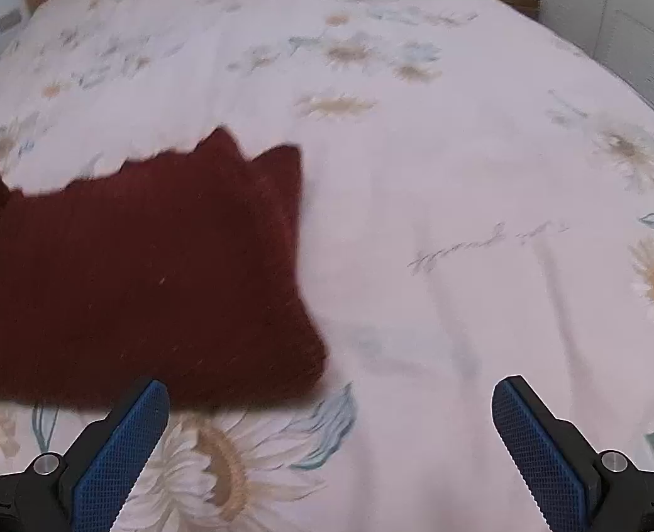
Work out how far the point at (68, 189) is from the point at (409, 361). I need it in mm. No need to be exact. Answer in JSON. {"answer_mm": 352}
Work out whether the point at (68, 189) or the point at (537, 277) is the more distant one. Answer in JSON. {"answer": "point at (68, 189)"}
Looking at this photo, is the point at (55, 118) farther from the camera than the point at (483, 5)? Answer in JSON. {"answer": false}
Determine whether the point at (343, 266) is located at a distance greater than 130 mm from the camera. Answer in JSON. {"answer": true}
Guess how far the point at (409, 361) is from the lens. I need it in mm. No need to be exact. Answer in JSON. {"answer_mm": 213}
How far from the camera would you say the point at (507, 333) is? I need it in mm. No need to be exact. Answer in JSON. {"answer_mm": 218}
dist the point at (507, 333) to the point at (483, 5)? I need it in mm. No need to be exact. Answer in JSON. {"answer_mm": 834}
